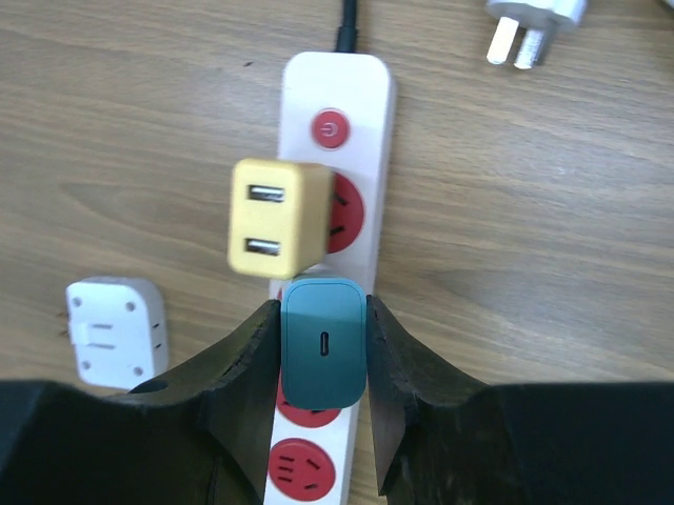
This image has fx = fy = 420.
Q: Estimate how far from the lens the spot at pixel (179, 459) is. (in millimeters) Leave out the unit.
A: 57
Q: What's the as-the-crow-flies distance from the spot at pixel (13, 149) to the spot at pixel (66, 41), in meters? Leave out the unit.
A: 0.074
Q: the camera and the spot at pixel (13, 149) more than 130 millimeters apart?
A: Yep
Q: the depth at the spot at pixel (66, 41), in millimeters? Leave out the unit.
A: 223
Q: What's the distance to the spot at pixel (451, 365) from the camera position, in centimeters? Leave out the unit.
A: 8.7
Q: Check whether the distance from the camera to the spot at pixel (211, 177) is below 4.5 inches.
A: Nope
